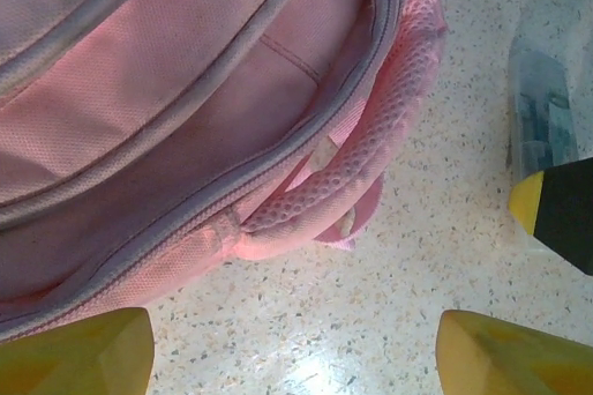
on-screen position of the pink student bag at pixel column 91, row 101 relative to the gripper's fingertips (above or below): above
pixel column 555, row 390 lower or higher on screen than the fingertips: lower
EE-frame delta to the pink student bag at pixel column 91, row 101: left: 5 centimeters, then up: 3 centimeters, then forward: 5 centimeters
